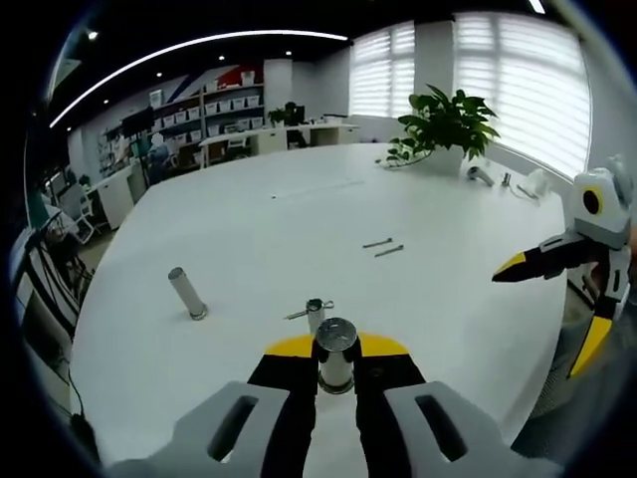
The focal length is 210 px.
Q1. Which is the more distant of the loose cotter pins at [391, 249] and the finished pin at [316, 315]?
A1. the loose cotter pins

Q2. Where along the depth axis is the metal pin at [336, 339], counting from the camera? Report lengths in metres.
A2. 0.092 metres or so.

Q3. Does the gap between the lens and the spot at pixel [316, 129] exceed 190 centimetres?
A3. Yep.

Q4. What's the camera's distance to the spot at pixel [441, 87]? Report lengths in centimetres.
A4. 182.5 centimetres, roughly.

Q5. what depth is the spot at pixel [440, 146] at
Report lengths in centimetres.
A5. Close to 63.8 centimetres.

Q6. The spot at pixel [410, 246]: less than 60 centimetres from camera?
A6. Yep.

